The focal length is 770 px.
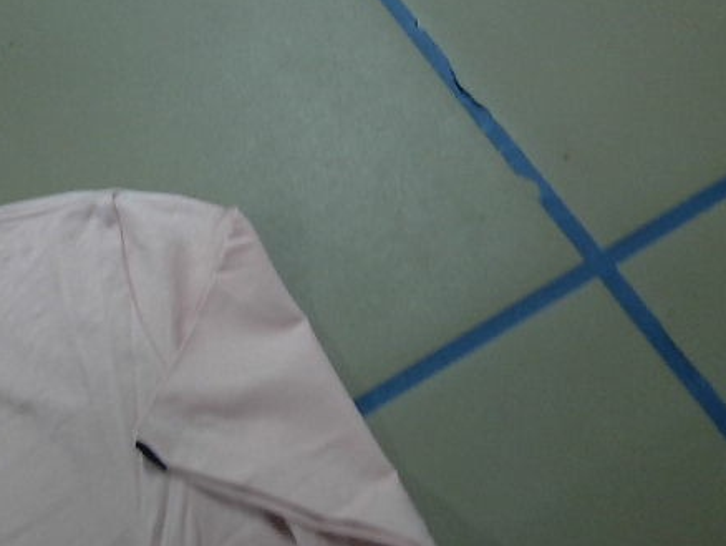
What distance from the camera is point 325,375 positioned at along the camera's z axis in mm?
375

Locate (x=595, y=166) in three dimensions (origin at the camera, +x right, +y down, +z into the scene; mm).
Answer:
(120, -55, 411)

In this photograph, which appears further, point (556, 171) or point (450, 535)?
point (556, 171)

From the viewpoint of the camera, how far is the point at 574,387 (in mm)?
366

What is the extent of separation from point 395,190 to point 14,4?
11.69 inches

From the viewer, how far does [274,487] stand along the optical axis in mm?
359

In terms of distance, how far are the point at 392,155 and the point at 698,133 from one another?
0.516 feet

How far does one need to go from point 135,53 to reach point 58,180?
0.312ft

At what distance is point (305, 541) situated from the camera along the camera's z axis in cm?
34.8

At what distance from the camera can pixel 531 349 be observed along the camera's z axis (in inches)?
14.77

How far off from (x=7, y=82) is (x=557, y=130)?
33.7 cm

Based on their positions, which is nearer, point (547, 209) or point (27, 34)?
point (547, 209)

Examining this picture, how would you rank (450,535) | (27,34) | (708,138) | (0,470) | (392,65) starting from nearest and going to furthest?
(450,535) < (0,470) < (708,138) < (392,65) < (27,34)

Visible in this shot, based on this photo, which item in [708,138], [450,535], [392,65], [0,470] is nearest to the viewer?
[450,535]

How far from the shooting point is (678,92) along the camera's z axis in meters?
0.424

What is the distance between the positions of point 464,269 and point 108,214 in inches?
7.90

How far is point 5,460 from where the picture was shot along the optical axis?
14.83 inches

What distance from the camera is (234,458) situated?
0.366 meters

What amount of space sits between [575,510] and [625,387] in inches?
2.44

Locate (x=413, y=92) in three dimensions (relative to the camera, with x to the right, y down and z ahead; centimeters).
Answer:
(2.8, -10.2, 44.1)

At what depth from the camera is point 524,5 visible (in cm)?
45.6

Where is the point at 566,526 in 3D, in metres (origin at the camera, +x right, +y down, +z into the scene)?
(0.089, 0.112, 0.341)

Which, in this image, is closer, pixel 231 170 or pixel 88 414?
pixel 88 414
